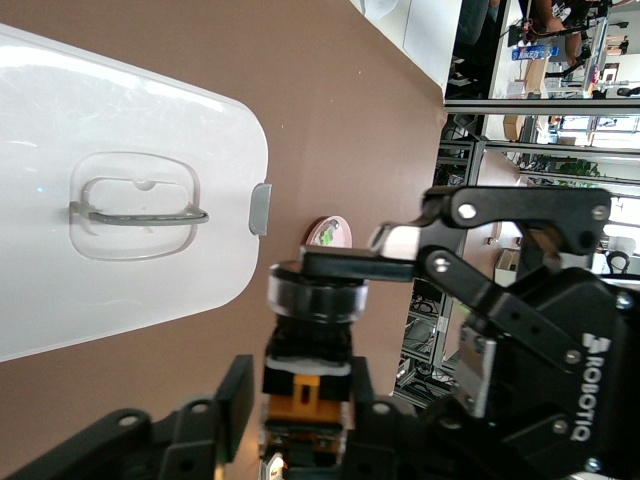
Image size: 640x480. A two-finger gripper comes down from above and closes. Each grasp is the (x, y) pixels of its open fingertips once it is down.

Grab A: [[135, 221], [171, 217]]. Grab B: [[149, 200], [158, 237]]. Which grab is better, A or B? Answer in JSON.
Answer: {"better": "B", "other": "too_narrow"}

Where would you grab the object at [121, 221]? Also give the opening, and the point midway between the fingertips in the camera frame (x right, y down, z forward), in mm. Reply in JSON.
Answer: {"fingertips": [[149, 233], [151, 204]], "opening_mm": 27, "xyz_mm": [-157, -23, 352]}

